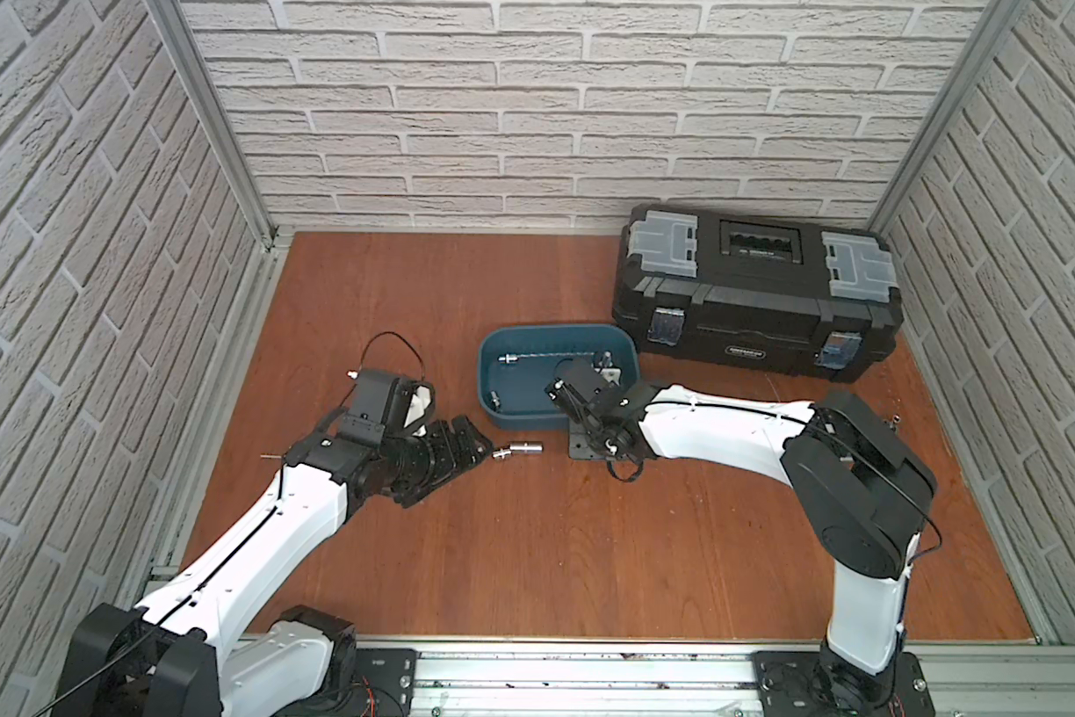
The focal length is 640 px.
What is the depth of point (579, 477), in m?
0.92
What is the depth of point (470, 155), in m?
1.14
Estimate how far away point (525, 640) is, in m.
0.80
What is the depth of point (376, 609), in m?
0.82
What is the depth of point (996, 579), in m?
0.84
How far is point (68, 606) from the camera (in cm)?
75.8
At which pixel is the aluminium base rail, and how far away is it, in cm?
(474, 706), 74.9 cm
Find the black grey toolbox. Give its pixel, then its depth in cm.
(827, 287), 91.8 cm
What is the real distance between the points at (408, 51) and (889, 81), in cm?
76.3
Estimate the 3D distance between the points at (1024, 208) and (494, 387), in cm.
80.0
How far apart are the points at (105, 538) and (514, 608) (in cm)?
53.5
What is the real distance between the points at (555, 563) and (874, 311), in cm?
56.5
